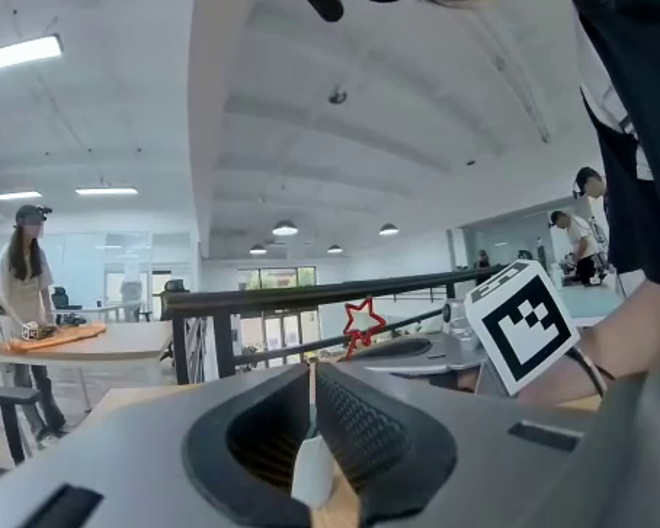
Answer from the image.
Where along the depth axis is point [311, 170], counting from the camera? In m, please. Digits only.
4.99
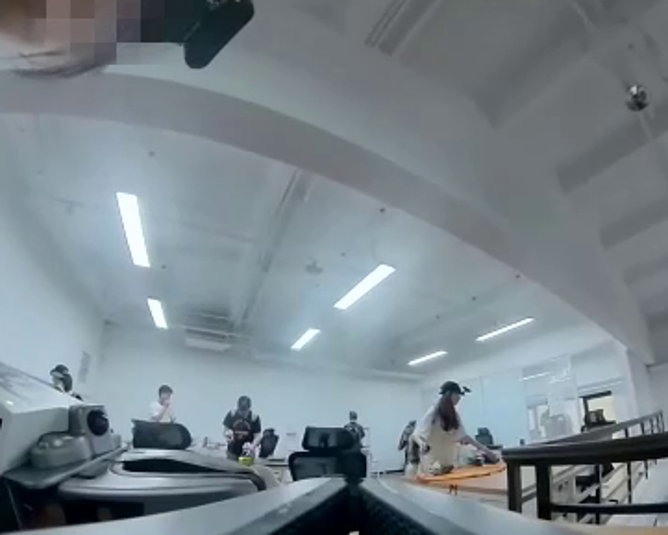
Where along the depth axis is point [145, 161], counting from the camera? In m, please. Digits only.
2.78
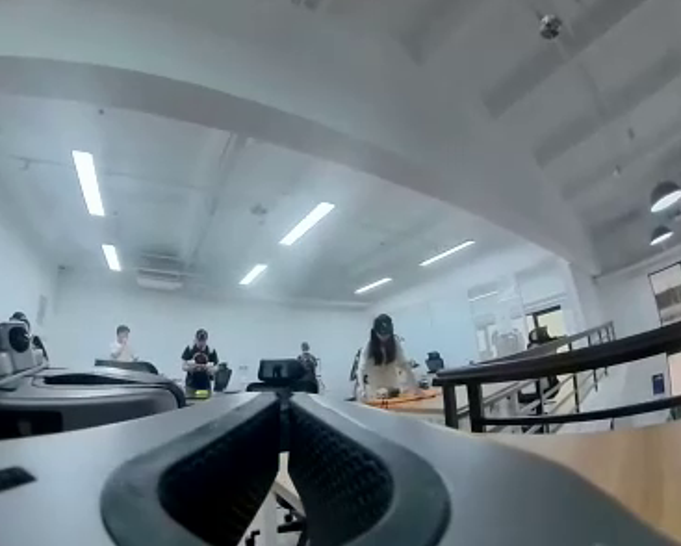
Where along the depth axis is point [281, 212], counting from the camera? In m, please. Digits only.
4.67
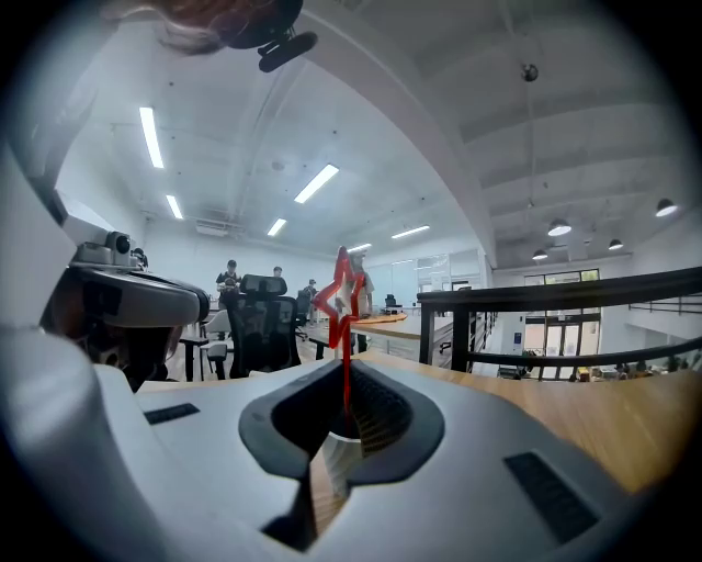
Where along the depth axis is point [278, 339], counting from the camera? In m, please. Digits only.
1.19
